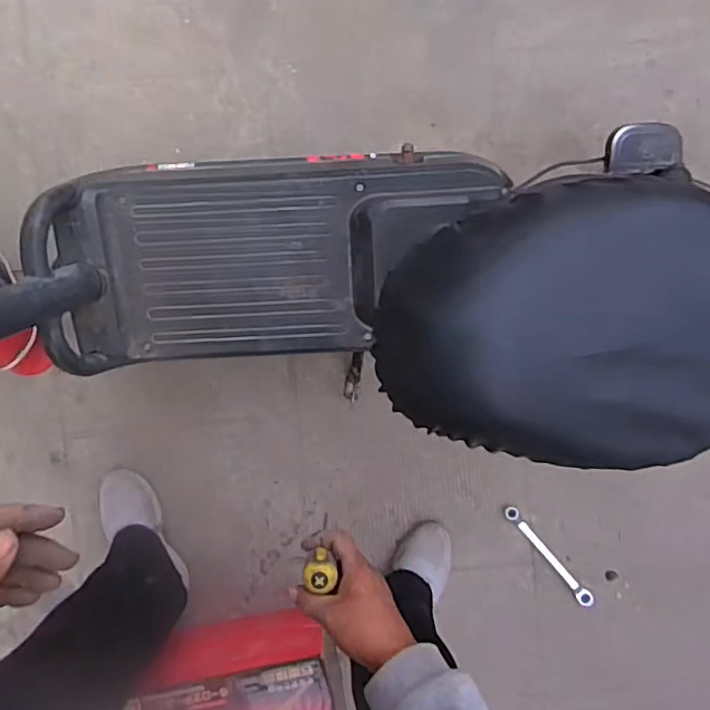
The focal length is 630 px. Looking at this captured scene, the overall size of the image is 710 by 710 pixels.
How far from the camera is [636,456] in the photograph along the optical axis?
475 millimetres

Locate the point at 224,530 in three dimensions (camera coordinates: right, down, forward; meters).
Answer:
(-0.226, 0.305, 1.087)

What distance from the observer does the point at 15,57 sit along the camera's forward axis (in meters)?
1.034

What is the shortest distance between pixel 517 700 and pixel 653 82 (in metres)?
1.142

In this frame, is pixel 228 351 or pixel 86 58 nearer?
pixel 228 351

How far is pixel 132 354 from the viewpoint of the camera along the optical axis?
0.819 metres

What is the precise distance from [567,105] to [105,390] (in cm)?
92.4

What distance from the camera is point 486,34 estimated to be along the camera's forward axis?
1.080 metres

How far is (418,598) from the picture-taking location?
1.032 metres

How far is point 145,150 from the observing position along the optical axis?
105.4cm

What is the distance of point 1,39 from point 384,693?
1.127m

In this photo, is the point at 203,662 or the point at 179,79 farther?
the point at 179,79

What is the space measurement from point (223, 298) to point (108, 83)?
19.94 inches

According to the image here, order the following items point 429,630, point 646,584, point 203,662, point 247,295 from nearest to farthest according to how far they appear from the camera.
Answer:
point 247,295, point 203,662, point 429,630, point 646,584

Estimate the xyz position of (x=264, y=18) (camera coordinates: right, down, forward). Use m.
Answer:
(-0.154, -0.569, 1.059)

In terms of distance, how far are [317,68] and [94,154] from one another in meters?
0.402

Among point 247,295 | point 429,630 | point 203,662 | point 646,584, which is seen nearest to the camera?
point 247,295

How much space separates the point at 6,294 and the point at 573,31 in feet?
3.311

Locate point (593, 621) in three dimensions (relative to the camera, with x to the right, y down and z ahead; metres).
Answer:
(0.431, 0.481, 1.132)

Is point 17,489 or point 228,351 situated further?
point 17,489

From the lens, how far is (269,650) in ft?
3.037

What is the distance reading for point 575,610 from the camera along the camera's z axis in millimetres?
1122

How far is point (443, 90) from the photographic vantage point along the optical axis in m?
1.070
